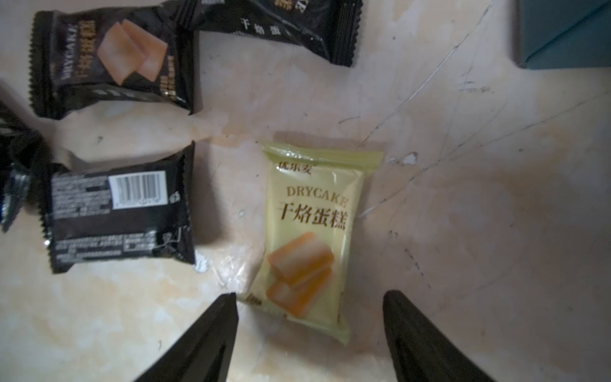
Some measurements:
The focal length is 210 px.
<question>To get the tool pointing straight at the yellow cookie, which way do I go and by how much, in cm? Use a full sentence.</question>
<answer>To center the yellow cookie on the tool axis, the gripper moves 0 centimetres to the right and 3 centimetres up.</answer>
